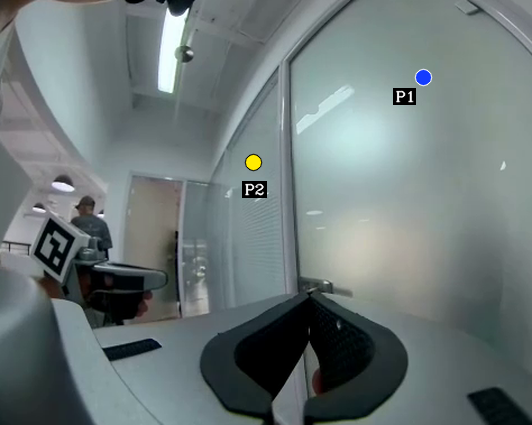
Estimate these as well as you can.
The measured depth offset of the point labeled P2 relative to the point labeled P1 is 85.1 cm.
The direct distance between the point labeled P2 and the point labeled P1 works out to 96.4 cm.
